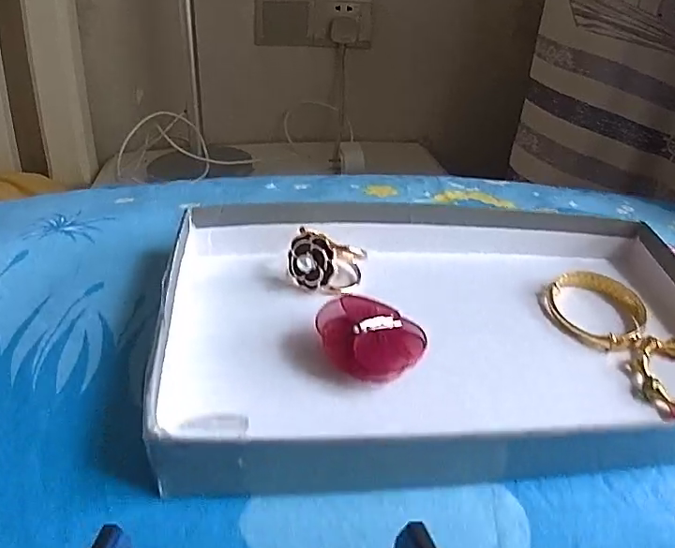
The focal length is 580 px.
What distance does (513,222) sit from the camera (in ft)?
1.11

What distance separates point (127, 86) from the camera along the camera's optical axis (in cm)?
82.8

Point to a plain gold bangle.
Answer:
(597, 309)

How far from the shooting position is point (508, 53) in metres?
0.88

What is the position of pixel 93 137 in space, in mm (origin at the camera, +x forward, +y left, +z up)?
(861, 382, 236)

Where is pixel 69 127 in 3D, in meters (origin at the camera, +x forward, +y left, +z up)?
(0.778, 0.384, 0.233)

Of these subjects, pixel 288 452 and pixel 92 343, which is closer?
pixel 288 452

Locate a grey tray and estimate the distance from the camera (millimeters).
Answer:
(464, 456), 189 millimeters

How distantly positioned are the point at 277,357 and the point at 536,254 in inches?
7.34

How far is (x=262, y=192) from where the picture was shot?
0.39m

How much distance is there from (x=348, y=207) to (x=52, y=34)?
628mm

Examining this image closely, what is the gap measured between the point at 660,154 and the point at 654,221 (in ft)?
0.81

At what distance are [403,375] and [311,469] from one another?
7.7cm

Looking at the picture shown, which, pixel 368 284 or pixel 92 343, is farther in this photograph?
pixel 368 284

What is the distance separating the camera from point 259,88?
0.86 m

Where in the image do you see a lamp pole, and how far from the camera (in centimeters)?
(185, 14), 70.9 centimeters

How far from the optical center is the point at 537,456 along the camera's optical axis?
0.640 ft

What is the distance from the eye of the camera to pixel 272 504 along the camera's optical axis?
188 mm

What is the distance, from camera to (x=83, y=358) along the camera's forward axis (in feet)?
0.80

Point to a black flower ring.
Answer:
(319,259)

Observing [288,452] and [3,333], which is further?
[3,333]
